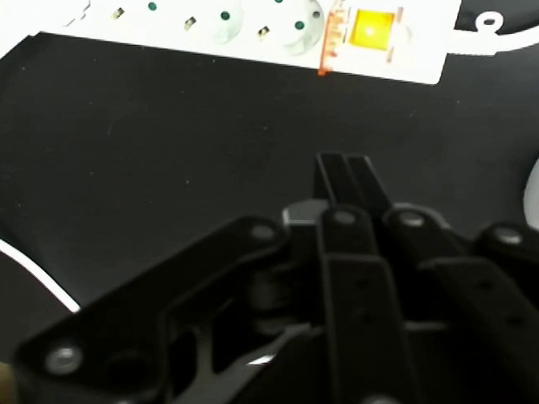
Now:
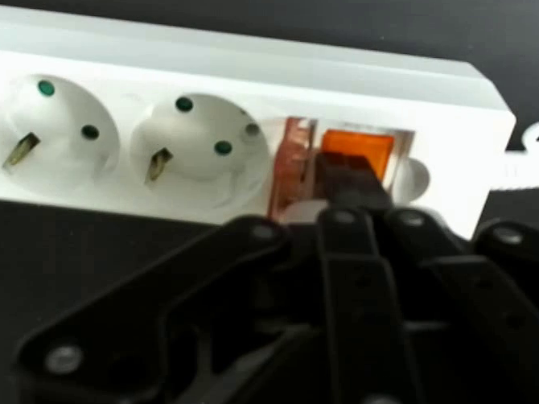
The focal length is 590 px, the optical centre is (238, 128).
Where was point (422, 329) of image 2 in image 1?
on the gripper
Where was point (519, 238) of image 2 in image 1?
on the gripper
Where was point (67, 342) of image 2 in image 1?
on the gripper
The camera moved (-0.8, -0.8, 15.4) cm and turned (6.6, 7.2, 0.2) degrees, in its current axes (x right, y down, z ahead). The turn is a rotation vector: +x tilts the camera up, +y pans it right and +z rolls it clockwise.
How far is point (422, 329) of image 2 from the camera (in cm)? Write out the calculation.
In image 1: it moves with the camera, so can't triangulate
Depth by eye ≈ 9.7 cm
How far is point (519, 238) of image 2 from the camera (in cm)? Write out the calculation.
In image 1: it moves with the camera, so can't triangulate
Depth by eye ≈ 11.8 cm
